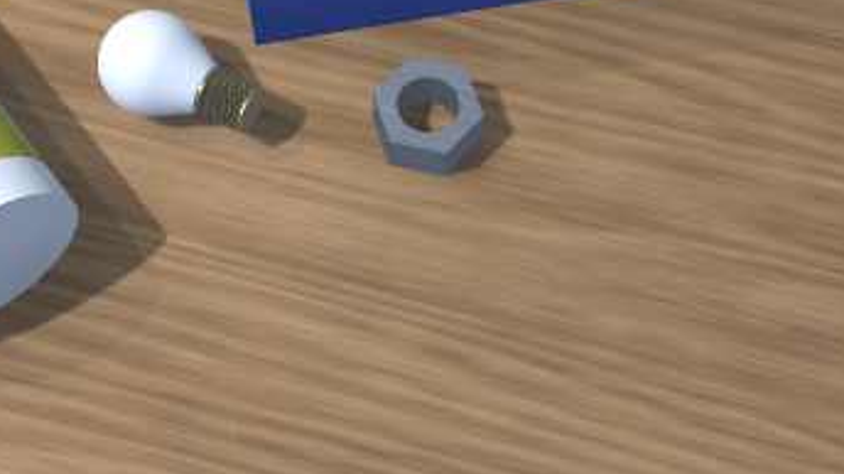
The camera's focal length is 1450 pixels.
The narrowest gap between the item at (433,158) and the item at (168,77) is 3.6 cm.
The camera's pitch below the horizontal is 67°.
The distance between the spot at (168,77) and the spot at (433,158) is 8.9 cm.
